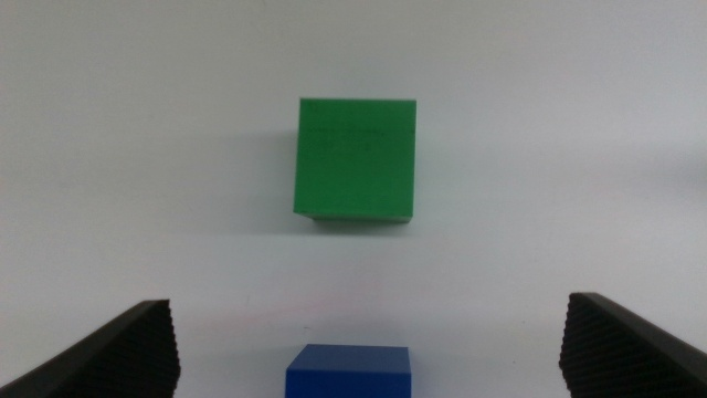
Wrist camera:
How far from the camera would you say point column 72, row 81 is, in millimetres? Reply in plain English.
In this image, the depth of point column 72, row 81 is roughly 275 millimetres.
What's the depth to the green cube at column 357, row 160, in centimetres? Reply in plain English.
The camera is separated from the green cube at column 357, row 160 by 20.0 centimetres.
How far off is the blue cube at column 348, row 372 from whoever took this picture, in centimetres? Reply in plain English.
In camera coordinates, the blue cube at column 348, row 372 has a depth of 19.4 centimetres.
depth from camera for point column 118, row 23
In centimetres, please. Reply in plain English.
Measured from the camera, point column 118, row 23 is 27.7 centimetres away.
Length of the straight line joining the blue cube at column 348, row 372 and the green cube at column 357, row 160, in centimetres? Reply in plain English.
Going straight from the blue cube at column 348, row 372 to the green cube at column 357, row 160 covers 8.3 centimetres.
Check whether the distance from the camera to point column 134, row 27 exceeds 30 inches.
Nope
